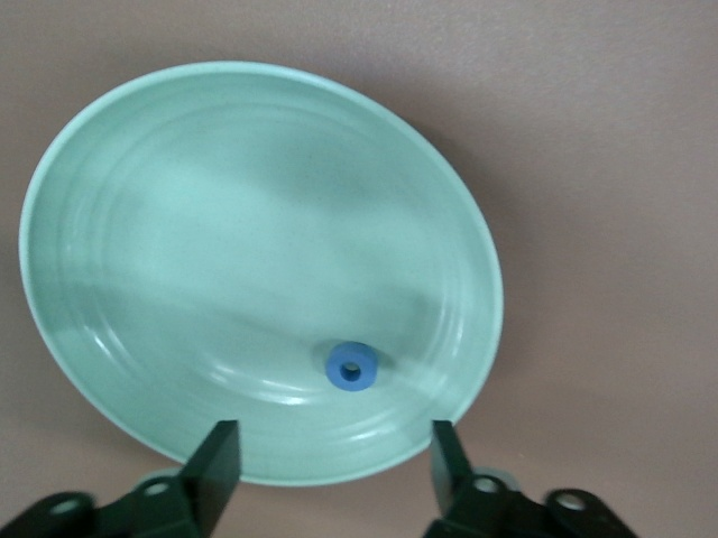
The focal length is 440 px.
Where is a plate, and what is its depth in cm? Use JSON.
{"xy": [136, 224], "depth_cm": 18.8}
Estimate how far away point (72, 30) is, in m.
0.162
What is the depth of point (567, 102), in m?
0.165
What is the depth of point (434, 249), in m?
0.186
